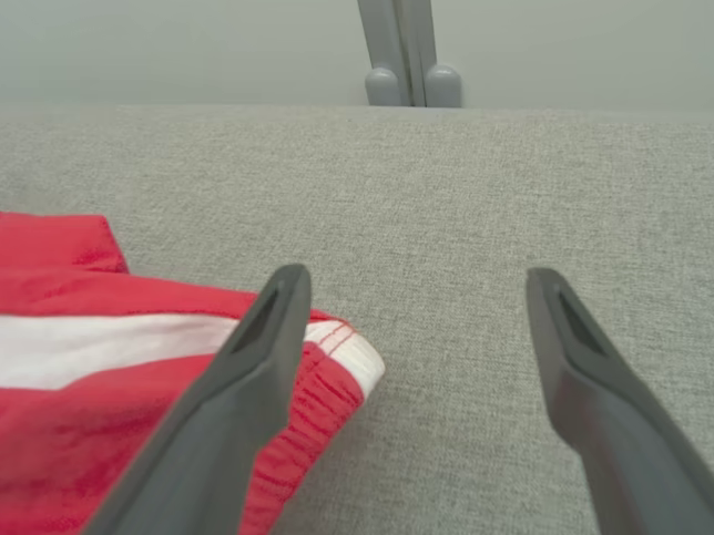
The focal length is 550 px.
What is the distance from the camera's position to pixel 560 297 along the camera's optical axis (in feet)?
0.310

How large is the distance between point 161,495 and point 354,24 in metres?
0.585

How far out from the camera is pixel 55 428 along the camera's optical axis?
124mm

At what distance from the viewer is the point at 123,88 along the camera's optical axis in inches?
28.68

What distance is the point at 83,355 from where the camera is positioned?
0.458ft

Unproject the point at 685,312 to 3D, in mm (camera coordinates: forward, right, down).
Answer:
(183, 115, 16)

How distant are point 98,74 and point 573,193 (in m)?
0.692

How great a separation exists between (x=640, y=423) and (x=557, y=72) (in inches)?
21.93

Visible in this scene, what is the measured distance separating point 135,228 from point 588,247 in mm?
207

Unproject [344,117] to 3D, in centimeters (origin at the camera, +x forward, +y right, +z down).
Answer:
(32.7, -0.7, -9.1)

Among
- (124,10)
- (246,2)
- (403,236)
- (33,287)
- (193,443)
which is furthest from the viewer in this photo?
(124,10)

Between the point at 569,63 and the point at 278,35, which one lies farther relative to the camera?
the point at 278,35

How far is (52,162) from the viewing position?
33.7 centimetres

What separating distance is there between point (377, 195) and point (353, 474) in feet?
0.433

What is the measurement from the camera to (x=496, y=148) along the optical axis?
0.273 m

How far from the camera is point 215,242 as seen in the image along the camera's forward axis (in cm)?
25.3

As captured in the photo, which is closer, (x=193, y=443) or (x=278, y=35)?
(x=193, y=443)

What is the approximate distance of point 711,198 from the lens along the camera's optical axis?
218 mm

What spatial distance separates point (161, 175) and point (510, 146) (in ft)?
0.616

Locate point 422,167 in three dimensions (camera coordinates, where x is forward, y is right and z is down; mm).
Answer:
(270, 34, -50)

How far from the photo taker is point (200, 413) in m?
0.076

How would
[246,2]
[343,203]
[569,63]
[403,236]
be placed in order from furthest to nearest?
1. [246,2]
2. [569,63]
3. [343,203]
4. [403,236]
